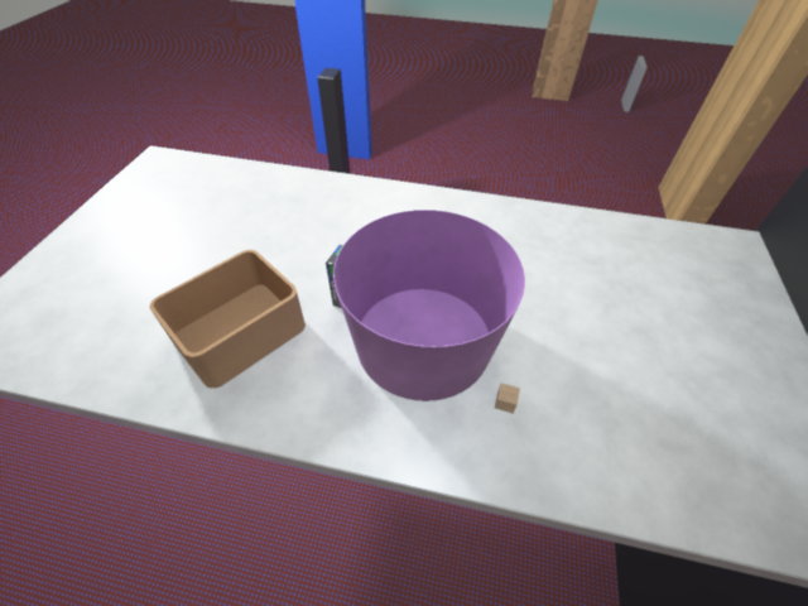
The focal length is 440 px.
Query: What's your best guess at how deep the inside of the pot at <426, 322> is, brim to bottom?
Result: About 162 millimeters.
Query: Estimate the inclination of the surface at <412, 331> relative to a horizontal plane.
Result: About 0 deg.
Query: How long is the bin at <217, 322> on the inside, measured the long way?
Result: About 170 millimeters.
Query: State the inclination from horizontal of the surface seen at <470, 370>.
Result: About 83 deg.
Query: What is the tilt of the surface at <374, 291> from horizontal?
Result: About 83 deg.
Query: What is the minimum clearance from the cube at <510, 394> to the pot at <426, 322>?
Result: About 31 millimeters.
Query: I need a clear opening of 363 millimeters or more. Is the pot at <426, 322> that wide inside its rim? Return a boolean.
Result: False
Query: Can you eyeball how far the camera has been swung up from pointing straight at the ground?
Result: About 40 deg.
